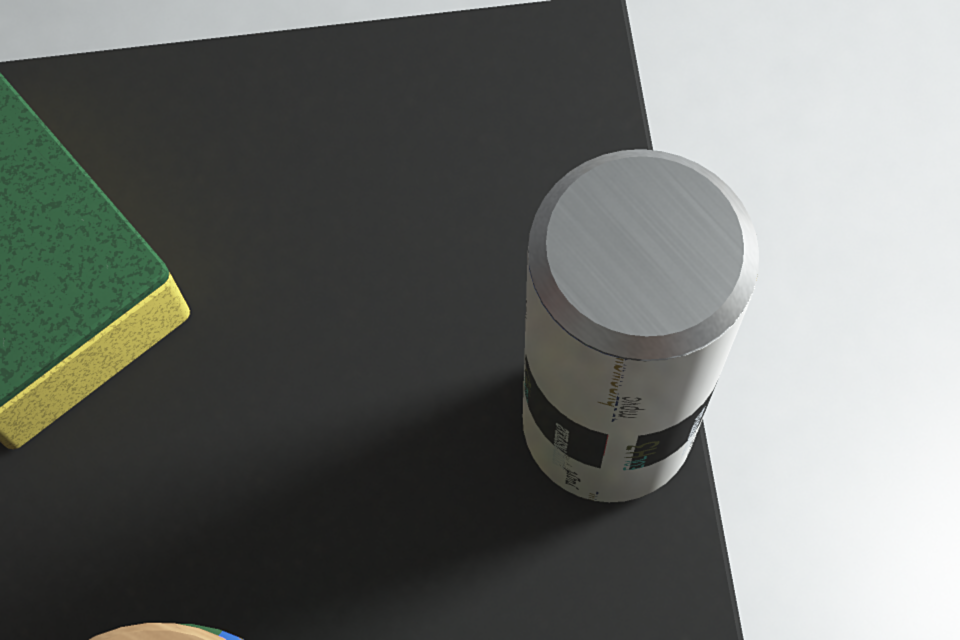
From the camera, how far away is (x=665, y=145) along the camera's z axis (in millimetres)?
1365

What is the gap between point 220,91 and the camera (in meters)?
0.51

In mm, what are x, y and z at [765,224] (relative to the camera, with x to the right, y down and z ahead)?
(259, -87, 1334)

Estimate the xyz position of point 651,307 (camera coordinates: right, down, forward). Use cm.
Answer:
(3.8, -0.3, 32.8)

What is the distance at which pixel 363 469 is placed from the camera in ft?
1.49

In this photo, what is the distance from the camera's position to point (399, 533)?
1.465 feet

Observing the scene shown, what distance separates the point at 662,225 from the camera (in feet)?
1.10

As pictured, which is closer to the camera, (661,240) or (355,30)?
(661,240)

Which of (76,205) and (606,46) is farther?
(606,46)

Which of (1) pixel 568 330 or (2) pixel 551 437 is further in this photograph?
(2) pixel 551 437

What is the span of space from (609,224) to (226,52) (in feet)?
0.73

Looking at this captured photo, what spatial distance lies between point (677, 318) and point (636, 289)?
1.1 cm

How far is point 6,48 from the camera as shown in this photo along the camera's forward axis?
1417mm

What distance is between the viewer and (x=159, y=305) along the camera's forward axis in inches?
17.77

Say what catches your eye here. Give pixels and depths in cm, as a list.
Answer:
- can [630, 318]: 32.7 cm

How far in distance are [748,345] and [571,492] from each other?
0.87m

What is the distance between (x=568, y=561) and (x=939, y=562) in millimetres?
861

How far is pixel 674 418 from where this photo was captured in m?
0.38
